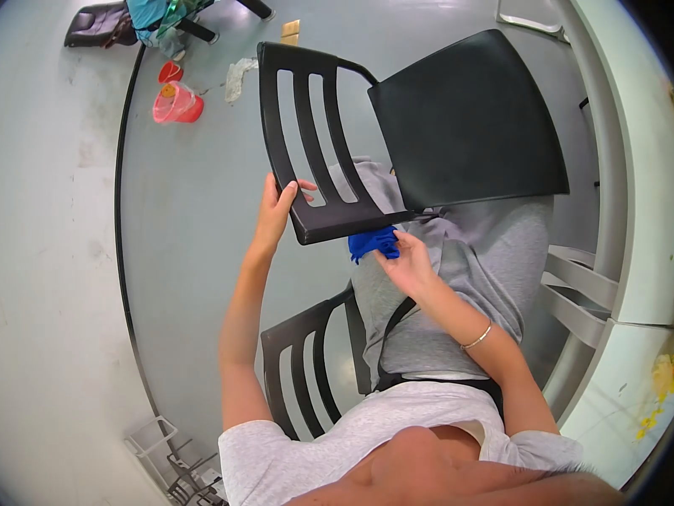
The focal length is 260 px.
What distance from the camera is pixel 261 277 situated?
1.245 ft

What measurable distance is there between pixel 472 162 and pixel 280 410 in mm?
654

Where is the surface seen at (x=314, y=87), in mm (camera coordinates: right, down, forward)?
(-36, -318, 426)

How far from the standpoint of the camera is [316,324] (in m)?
0.51

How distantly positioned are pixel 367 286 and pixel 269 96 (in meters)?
0.41

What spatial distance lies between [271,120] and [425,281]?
1.191 feet

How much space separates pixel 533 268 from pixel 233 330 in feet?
1.86

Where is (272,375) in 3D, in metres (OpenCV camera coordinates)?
(-0.113, 0.222, 0.421)

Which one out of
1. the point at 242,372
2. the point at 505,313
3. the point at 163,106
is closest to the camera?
the point at 242,372

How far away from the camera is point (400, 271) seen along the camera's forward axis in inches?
16.49

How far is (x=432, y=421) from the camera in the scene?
0.23 metres

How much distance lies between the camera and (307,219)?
0.37 m

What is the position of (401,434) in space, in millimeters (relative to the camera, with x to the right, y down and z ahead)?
(74, 189, 219)

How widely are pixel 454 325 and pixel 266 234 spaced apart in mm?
314

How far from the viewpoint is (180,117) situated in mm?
1261

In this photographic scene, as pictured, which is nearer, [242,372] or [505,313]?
[242,372]

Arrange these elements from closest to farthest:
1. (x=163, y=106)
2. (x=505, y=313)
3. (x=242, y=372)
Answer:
1. (x=242, y=372)
2. (x=505, y=313)
3. (x=163, y=106)

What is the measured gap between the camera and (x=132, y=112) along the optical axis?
149.8cm

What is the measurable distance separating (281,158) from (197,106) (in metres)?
1.32

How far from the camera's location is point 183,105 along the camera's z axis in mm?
1090

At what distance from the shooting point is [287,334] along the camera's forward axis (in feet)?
1.42

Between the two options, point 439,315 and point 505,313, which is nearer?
point 439,315
